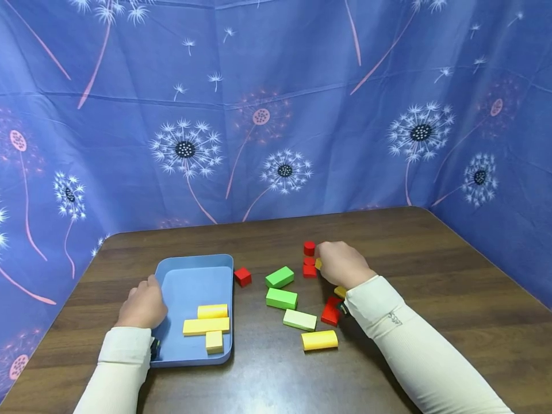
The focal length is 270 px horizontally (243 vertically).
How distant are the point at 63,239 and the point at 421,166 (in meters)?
0.981

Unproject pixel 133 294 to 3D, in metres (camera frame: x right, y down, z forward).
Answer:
(-0.289, 0.199, 0.513)

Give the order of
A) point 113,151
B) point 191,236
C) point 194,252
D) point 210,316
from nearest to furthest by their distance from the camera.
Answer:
1. point 210,316
2. point 113,151
3. point 194,252
4. point 191,236

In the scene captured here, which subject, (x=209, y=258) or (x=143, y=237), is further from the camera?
(x=143, y=237)

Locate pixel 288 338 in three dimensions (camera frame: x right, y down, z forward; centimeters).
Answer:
(2.4, 27.9, 51.9)

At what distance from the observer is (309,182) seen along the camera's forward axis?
799 millimetres

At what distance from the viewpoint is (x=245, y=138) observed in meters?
0.671

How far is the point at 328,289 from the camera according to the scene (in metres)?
0.621

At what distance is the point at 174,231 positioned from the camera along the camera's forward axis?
0.833 meters

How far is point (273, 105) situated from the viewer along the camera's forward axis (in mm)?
640

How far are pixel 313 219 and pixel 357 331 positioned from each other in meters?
0.417

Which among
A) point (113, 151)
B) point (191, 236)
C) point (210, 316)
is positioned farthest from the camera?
point (191, 236)

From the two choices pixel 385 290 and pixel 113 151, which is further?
pixel 113 151

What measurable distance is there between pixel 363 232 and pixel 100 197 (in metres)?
0.749

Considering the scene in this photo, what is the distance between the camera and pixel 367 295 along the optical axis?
1.413 ft

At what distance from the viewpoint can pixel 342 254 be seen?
515mm

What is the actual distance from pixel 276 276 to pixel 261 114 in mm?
424

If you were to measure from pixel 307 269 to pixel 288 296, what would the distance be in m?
0.113

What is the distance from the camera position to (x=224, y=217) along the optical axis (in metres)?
0.825

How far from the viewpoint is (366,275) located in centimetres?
47.5

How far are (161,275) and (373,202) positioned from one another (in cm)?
68.2

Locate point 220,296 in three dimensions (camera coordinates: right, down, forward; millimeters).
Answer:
(-122, 218, 572)

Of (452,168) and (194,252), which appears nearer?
(194,252)
